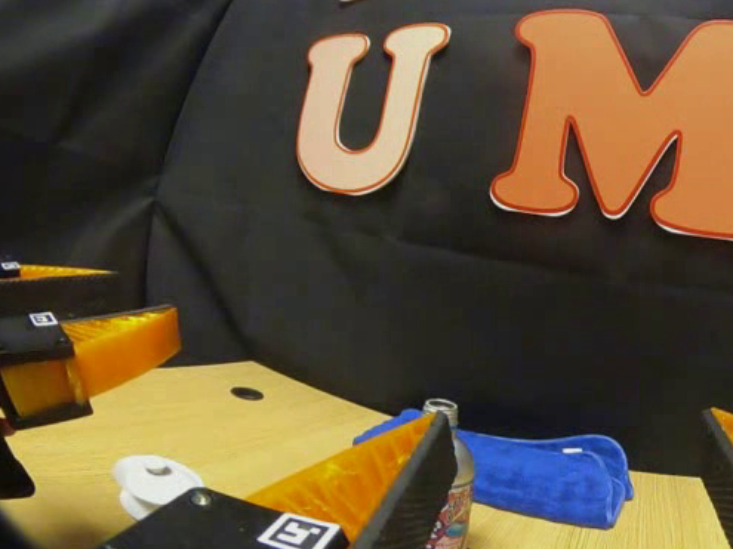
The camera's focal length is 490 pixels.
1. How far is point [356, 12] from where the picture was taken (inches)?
29.9 in
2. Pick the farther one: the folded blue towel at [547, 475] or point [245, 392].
point [245, 392]
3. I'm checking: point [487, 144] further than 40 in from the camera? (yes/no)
no
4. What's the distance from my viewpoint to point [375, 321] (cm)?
70.1 cm
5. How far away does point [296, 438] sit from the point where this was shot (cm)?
59.4 cm
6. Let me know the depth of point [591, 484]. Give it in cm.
45.8 cm
